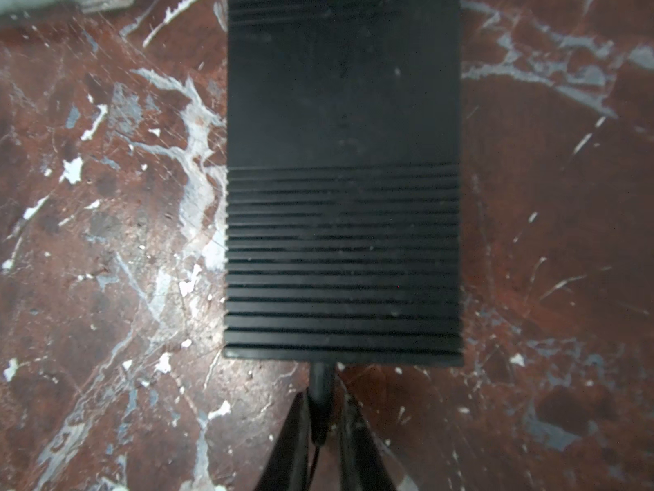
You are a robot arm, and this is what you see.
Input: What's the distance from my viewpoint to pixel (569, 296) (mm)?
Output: Somewhere near 97 mm.
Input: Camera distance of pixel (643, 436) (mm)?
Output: Depth: 95 mm.
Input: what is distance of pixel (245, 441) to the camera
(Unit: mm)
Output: Somewhere near 104 mm.
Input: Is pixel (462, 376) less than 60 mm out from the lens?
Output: No.
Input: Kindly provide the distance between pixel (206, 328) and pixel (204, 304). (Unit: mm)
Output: About 9 mm.
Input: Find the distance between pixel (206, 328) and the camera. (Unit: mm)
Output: It's 106 mm away.
